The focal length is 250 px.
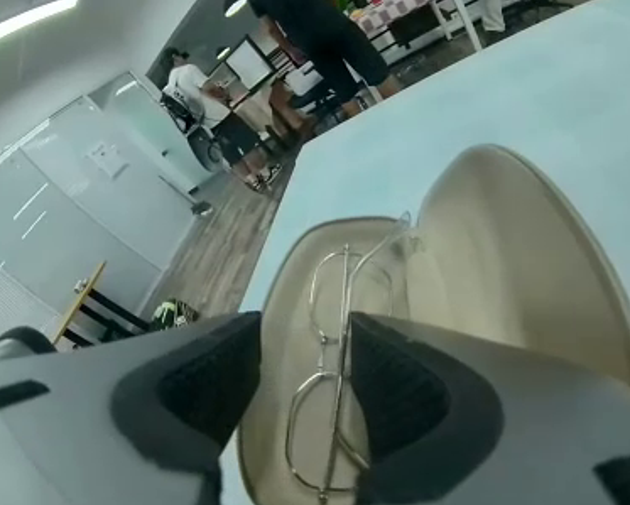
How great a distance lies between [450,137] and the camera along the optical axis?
0.199 meters

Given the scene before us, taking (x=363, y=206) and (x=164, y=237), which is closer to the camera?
(x=363, y=206)

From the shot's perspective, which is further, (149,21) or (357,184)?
(149,21)

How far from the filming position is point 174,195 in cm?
311.7

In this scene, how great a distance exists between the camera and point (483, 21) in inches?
47.44

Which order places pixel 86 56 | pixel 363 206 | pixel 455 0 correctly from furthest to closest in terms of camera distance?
pixel 86 56 > pixel 455 0 > pixel 363 206

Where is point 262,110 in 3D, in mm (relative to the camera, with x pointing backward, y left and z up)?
(-2076, 489, 1299)

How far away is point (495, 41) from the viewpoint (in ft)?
4.032

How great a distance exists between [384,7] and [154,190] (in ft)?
10.535

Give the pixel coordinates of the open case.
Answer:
[526,254]

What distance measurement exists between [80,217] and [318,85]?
2.854m

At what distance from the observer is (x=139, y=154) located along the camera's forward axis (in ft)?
8.953

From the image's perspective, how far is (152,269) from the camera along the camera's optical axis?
2783 millimetres

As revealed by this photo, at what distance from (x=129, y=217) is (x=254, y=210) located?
1.690 meters

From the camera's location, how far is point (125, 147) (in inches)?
101.56

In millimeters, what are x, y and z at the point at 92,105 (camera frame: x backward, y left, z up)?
(-2181, 2828, 1683)

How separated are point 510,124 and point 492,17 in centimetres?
215.8

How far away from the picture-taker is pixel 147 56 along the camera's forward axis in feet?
8.133
